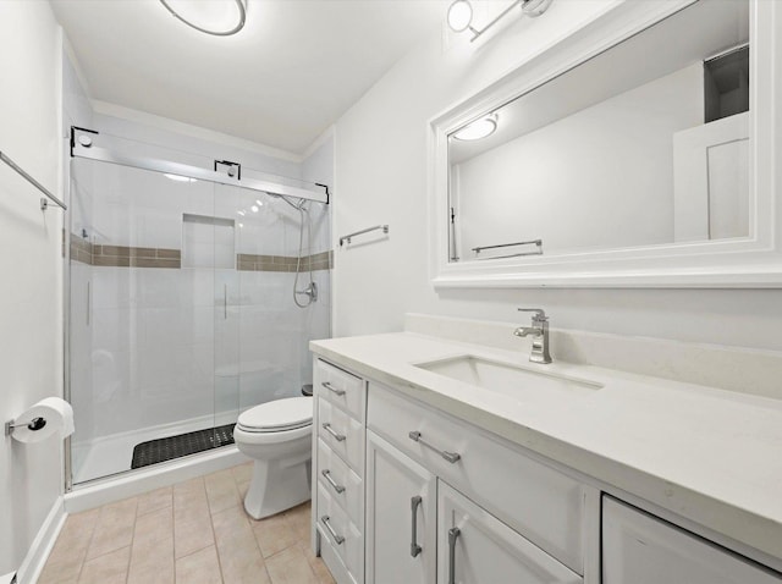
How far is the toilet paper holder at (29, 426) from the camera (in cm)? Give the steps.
Edge pixels: (4, 429), (46, 421)
True span ≈ 15.0 cm
Apparent span = √((46 − 4)² + (429 − 421)²) = 43 px
Focal length ≈ 320 px
Distance from the camera = focal length × true span ÷ apparent span = 320 × 15.0 ÷ 43 = 111.6 cm
